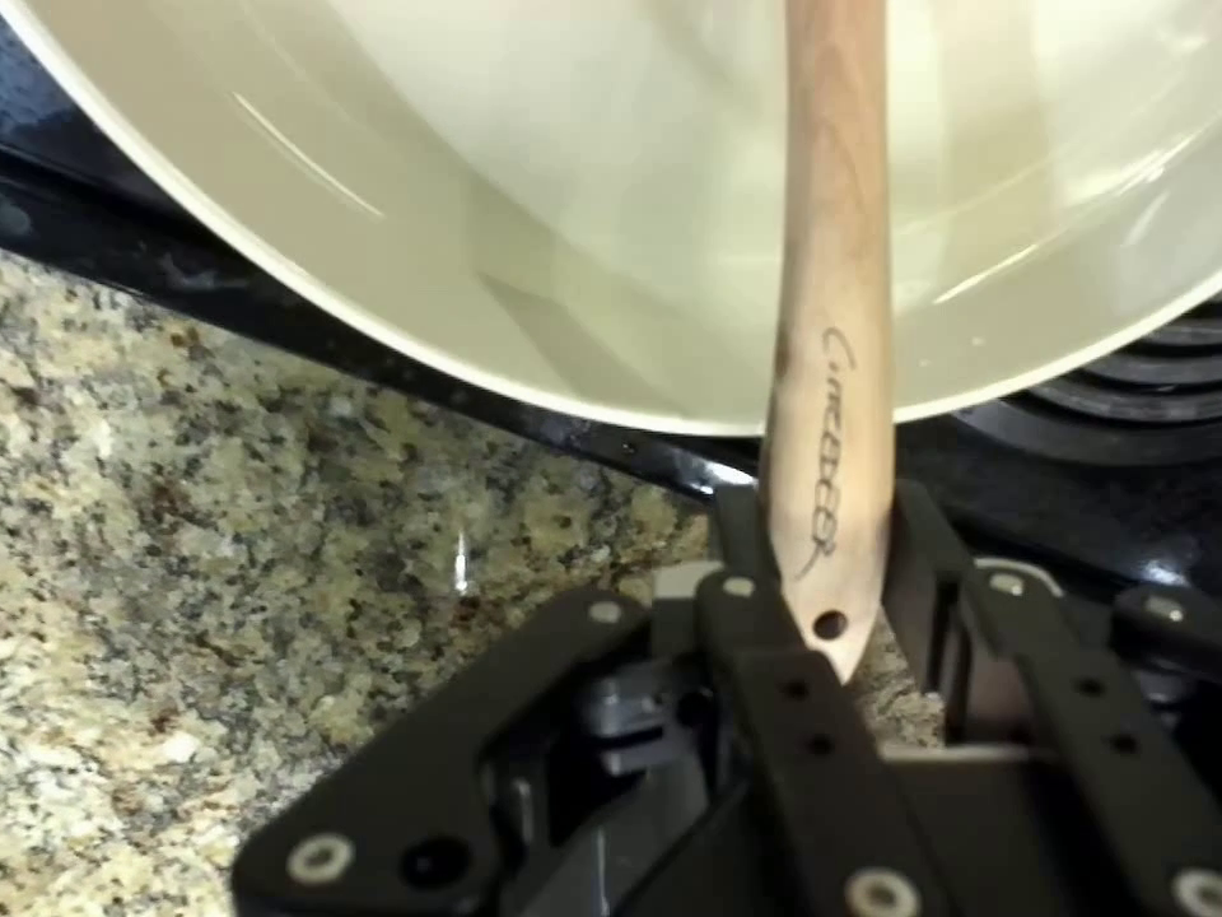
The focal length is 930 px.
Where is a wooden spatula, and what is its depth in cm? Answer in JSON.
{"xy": [830, 428], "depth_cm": 16.0}
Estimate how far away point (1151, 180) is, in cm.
21.4
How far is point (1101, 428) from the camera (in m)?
0.273
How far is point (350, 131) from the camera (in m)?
0.198
